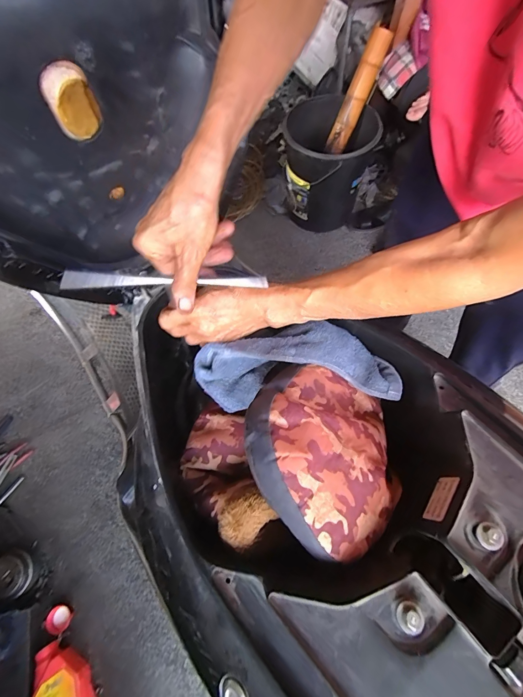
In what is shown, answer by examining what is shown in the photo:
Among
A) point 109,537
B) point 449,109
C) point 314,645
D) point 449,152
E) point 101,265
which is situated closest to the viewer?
point 314,645

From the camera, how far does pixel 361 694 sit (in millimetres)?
212

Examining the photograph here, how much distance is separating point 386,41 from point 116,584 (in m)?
1.749

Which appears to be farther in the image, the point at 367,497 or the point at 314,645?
the point at 367,497

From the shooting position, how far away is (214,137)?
0.906 feet

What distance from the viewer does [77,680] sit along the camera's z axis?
0.776 meters

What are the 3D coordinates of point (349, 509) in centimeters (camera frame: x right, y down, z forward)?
(7.3, 13.2, 27.8)

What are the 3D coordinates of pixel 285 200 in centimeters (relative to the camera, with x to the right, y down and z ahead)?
(10.0, -61.5, 140.5)

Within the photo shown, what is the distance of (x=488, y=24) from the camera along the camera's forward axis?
0.210 m

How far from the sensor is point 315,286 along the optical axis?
1.083ft

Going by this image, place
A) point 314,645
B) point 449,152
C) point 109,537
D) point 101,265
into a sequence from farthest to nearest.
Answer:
point 109,537 → point 101,265 → point 449,152 → point 314,645

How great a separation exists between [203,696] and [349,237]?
1458mm

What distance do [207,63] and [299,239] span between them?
3.362ft

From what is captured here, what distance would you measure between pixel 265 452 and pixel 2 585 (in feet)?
3.354

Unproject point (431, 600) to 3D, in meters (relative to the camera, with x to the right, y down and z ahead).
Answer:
(0.120, 0.177, 0.238)

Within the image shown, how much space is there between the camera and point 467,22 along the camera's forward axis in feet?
0.697

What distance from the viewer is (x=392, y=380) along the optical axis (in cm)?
39.0

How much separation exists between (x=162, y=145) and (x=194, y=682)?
1.113 meters

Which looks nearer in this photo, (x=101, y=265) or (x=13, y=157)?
(x=13, y=157)

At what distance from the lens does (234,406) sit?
0.405 meters

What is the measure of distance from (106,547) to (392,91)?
1.739 metres

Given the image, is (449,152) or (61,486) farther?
(61,486)

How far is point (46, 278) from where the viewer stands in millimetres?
378
